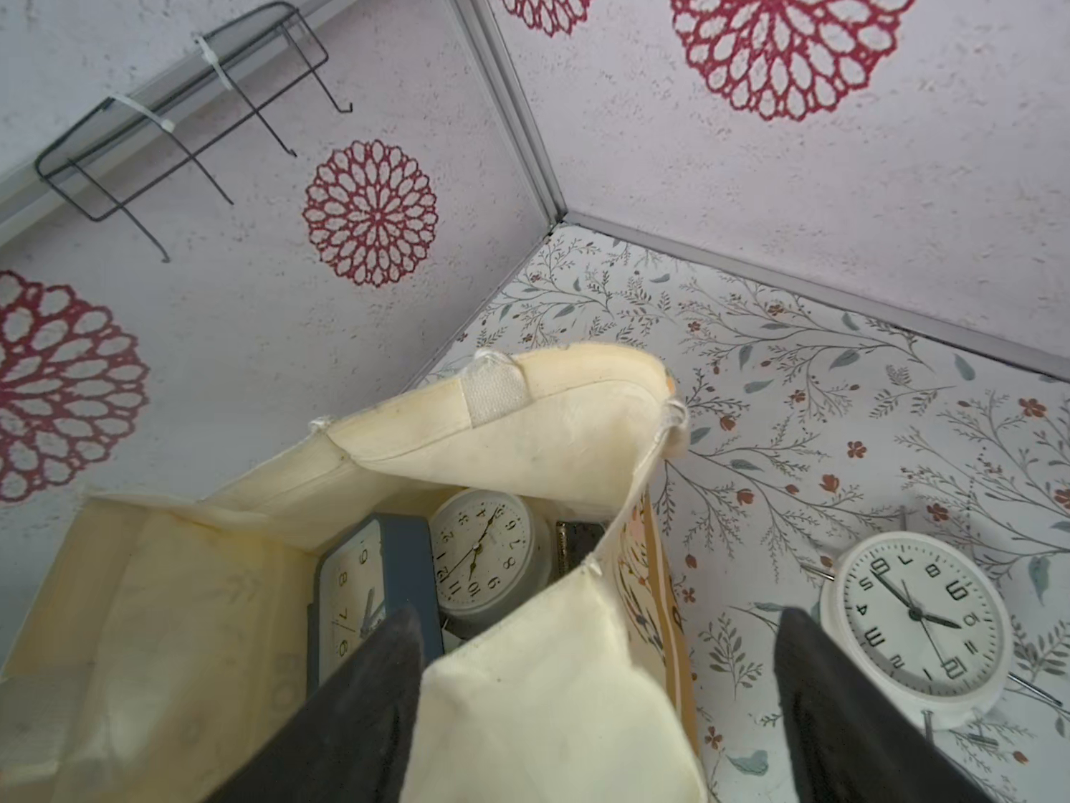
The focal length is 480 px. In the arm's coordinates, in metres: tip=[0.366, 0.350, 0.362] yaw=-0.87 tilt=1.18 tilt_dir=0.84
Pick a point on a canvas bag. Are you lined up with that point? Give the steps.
Canvas bag: at (557, 687)
Spot straight below the gripper: (750, 752)
Error right in the image ~ -0.055 m
Error up in the image ~ 0.008 m
Image right, in the arm's axes = (cos(yaw), sin(yaw)) = (cos(-0.87), sin(-0.87)) = (0.645, -0.764)
Image up, in the arm's axes = (-sin(yaw), cos(yaw)) = (0.764, 0.645)
Move = error right * image right + error up * image up = -0.055 * (0.645, -0.764) + 0.008 * (0.764, 0.645) = (-0.029, 0.047) m
Target = tip + move = (0.366, 0.350) + (-0.029, 0.047) = (0.337, 0.397) m
Distance to move = sqrt((-0.029)**2 + 0.047**2) = 0.055 m
Lined up (within 0.02 m)? 0.055 >= 0.02, so no
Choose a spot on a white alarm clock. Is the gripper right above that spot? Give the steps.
White alarm clock: at (918, 617)
Spot straight below the gripper: (750, 752)
Error right in the image ~ 0.127 m
Error up in the image ~ 0.065 m
Image right, in the arm's axes = (cos(yaw), sin(yaw)) = (cos(-0.87), sin(-0.87)) = (0.645, -0.764)
Image up, in the arm's axes = (-sin(yaw), cos(yaw)) = (0.764, 0.645)
Move = error right * image right + error up * image up = 0.127 * (0.645, -0.764) + 0.065 * (0.764, 0.645) = (0.132, -0.055) m
Target = tip + move = (0.366, 0.350) + (0.132, -0.055) = (0.498, 0.295) m
Distance to move = sqrt(0.132**2 + (-0.055)**2) = 0.143 m
Lined up (within 0.02 m)? 0.143 >= 0.02, so no
